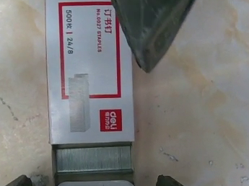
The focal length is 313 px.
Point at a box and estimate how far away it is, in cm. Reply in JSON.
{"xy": [89, 73], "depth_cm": 14.1}
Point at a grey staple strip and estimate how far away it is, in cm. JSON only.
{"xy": [92, 163], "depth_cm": 15.0}
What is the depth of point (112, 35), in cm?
14.1
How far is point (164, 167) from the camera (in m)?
0.154
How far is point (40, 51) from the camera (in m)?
0.151
